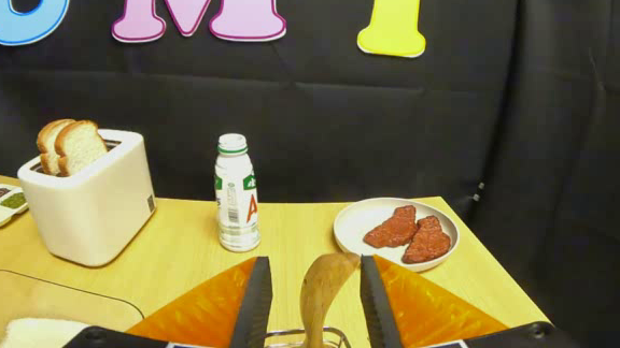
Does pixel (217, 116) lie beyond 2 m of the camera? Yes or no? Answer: No.
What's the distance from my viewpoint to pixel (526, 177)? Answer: 0.799 m.
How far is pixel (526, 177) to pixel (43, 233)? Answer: 1.049 m.
